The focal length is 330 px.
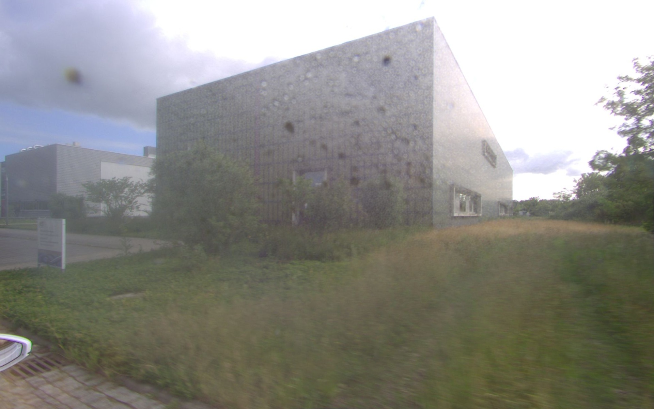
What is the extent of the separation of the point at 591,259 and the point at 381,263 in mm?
4642

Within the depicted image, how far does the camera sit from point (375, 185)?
13.8m

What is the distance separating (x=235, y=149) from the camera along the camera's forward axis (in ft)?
76.2

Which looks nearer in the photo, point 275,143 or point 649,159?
point 649,159

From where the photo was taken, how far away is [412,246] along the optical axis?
998 cm

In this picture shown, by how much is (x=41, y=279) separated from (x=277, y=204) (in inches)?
591

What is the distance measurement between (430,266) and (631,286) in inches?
131

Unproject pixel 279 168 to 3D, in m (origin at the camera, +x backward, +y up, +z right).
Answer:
(-21.11, 2.58, -3.00)

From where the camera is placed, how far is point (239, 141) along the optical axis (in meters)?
23.1

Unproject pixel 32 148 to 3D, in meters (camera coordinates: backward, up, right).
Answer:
(-46.56, 8.30, -41.11)

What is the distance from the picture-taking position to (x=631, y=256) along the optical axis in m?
7.11

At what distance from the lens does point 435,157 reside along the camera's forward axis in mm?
16454

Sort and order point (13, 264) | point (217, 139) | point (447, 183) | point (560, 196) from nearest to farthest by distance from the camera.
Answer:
point (13, 264)
point (447, 183)
point (217, 139)
point (560, 196)

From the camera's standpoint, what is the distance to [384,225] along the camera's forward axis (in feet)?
45.4

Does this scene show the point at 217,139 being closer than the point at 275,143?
No

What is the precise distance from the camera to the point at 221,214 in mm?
8889

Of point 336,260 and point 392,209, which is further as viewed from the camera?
point 392,209

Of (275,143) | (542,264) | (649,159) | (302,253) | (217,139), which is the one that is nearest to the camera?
(542,264)

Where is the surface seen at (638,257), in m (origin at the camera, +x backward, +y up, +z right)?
(-6.88, -0.93, 6.41)

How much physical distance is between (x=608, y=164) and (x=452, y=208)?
327 inches

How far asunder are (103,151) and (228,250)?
42.8m

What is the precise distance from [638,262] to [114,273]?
10447 mm

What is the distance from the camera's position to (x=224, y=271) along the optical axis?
7086mm
